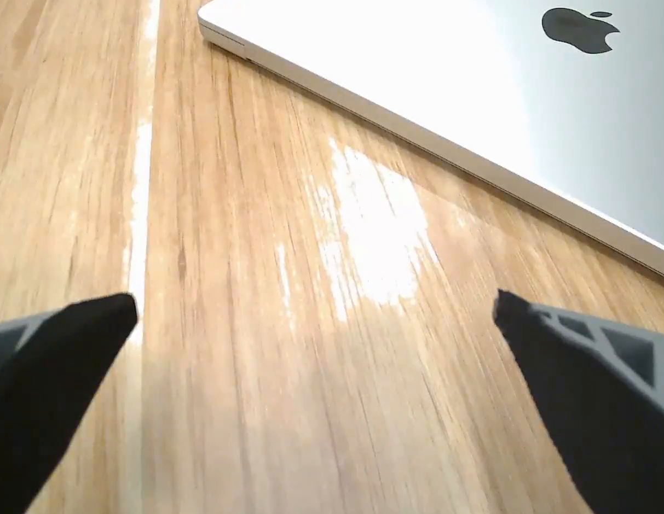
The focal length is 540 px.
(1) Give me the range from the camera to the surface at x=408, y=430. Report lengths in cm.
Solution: 15.4 centimetres
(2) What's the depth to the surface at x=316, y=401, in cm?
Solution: 15.8 centimetres
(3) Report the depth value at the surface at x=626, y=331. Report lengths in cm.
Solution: 8.7 centimetres
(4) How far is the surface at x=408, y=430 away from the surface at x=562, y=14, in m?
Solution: 0.212 metres
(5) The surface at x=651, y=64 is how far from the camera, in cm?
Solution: 22.5 centimetres
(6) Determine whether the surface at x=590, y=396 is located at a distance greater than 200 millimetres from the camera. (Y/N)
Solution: N
